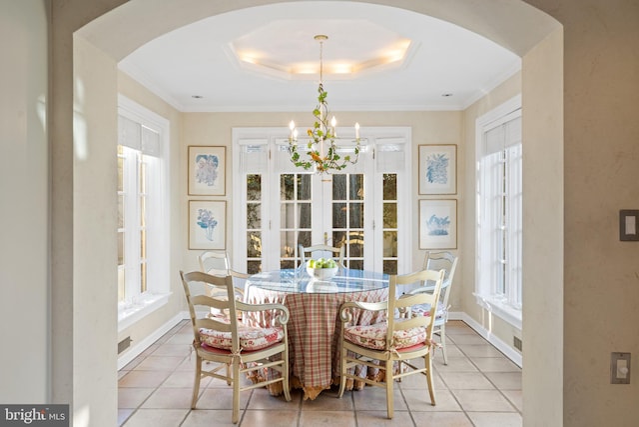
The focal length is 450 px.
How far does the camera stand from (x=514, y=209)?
421 cm

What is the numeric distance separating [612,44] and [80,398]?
235 cm

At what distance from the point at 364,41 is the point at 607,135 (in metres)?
2.69

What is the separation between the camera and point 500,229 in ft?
15.1

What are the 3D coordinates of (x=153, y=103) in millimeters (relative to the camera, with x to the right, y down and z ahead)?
(-1718, -1135, 4645)

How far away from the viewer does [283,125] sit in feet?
18.1

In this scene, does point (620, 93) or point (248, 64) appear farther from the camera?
point (248, 64)

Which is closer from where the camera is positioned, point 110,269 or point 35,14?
point 35,14

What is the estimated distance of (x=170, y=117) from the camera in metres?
5.14

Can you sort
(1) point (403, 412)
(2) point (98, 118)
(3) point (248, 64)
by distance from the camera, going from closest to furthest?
(2) point (98, 118), (1) point (403, 412), (3) point (248, 64)

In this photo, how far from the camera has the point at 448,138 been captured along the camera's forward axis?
216 inches

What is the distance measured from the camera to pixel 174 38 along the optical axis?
11.1ft

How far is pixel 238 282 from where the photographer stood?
5133mm

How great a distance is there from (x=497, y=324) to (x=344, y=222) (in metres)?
2.08

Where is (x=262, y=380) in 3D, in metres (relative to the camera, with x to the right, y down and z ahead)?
(-0.43, 1.24, 3.35)

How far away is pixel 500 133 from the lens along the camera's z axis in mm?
4352

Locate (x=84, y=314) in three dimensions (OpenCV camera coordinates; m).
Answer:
(-0.91, 0.39, 1.74)

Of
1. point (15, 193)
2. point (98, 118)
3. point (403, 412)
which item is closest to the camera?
point (15, 193)

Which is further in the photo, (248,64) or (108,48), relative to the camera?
(248,64)

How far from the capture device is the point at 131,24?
5.91 feet

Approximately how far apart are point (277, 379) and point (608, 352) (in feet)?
6.83

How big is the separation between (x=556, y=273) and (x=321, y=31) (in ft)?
9.02

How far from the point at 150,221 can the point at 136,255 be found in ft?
1.74
